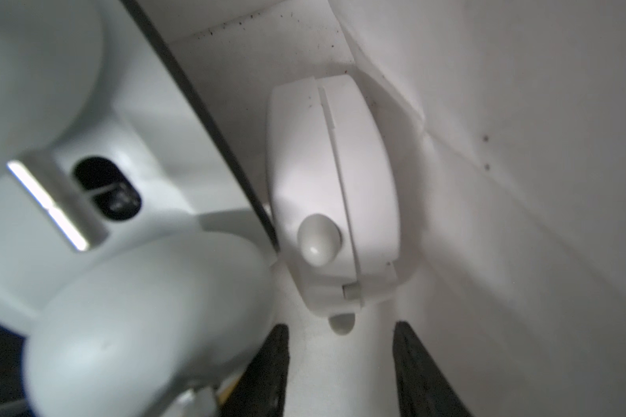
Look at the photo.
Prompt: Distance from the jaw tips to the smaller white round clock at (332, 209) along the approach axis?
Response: Around 0.9 in forward.

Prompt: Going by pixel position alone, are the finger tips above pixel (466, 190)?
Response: No.

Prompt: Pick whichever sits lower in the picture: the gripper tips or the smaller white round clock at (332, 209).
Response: In the picture, the gripper tips appear lower than the smaller white round clock at (332, 209).

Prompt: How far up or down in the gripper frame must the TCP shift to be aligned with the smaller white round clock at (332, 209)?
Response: It's 1.4 in up in the gripper's frame.

